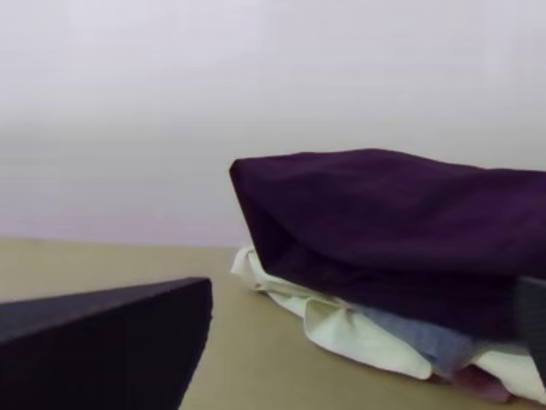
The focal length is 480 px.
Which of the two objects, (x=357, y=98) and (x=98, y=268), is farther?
(x=357, y=98)

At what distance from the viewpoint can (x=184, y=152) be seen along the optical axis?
648 millimetres

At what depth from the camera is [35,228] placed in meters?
0.694

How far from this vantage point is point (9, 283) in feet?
1.511

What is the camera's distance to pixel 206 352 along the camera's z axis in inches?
14.13

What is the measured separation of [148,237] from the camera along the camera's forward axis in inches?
26.83

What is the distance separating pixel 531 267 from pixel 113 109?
57.8 cm

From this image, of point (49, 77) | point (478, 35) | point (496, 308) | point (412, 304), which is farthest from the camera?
point (49, 77)

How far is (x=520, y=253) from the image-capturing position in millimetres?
218

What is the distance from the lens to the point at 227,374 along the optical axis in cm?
33.0

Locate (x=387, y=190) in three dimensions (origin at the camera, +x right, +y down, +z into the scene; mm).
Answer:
(82, -10, 337)

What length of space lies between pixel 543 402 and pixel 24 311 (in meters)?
0.283

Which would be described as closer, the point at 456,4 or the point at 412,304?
the point at 412,304

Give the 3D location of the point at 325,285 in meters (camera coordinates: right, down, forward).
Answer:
(0.037, 0.058, 0.344)

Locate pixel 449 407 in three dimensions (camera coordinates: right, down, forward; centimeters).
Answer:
(10.8, 13.4, 27.5)

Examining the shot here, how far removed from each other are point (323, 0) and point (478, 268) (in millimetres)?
458

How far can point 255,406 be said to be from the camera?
29.5 cm

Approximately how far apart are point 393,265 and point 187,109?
0.428m

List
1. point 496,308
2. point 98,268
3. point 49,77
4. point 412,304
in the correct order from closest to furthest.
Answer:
point 496,308
point 412,304
point 98,268
point 49,77

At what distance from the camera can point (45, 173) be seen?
671mm

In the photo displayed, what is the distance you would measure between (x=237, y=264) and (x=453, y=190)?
0.216m

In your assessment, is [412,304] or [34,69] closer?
[412,304]

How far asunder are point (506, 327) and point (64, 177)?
62.7cm
